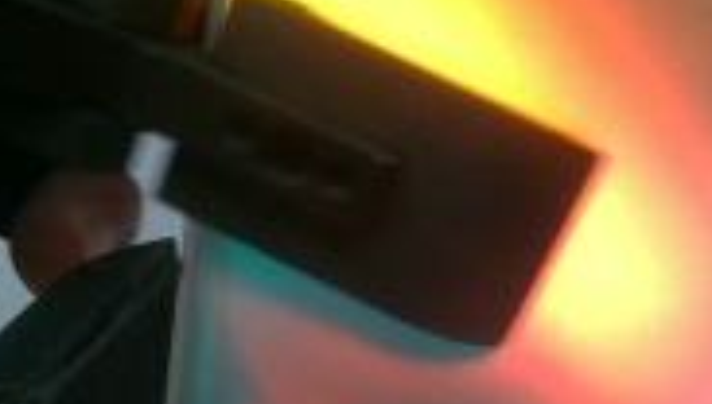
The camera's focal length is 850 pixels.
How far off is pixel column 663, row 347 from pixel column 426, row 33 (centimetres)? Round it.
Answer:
5
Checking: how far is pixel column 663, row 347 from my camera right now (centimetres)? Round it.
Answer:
8
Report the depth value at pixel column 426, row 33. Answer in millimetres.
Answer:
99
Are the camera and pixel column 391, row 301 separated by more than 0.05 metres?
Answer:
Yes
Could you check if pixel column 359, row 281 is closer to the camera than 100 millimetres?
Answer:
Yes
